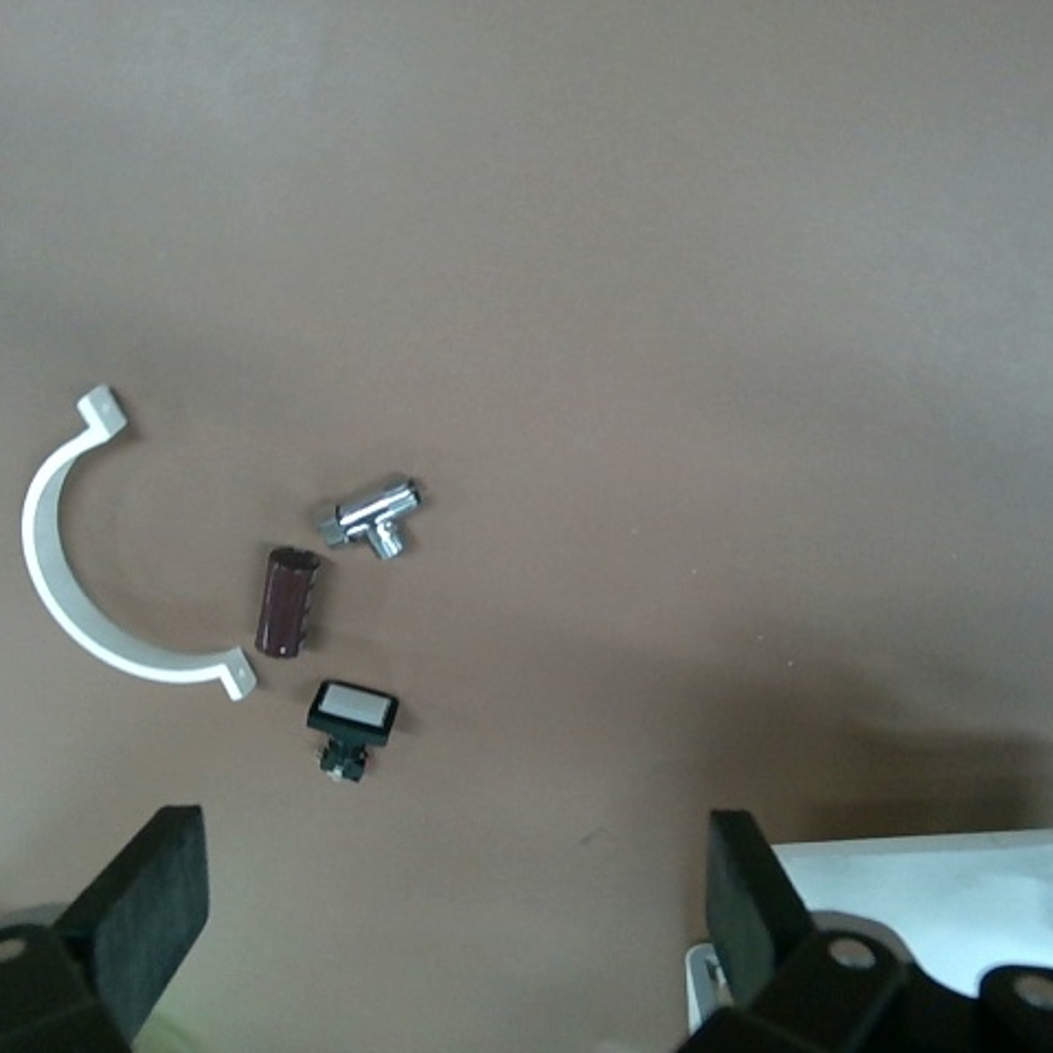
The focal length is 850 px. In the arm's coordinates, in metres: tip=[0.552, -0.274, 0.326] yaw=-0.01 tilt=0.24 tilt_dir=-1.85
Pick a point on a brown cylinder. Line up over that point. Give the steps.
Brown cylinder: pixel (290, 580)
Where the gripper would land: (527, 459)
Gap right in the picture ≈ -0.135 m
Gap up in the picture ≈ -0.065 m
Picture right, in the arm's axes = (cos(yaw), sin(yaw)) = (cos(-0.01), sin(-0.01)) = (1.000, -0.010)
Picture up, in the arm's axes = (-sin(yaw), cos(yaw)) = (0.010, 1.000)
Move = gap right × picture right + gap up × picture up = -0.135 × (1.000, -0.010) + (-0.065) × (0.010, 1.000) = (-0.136, -0.064) m
Target = tip + move = (0.552, -0.274) + (-0.136, -0.064) = (0.416, -0.338) m
Length of the move = √((-0.136)² + (-0.064)²) = 0.150 m
Lined up before the move (within 0.02 m)? 0.150 ≥ 0.02, so no
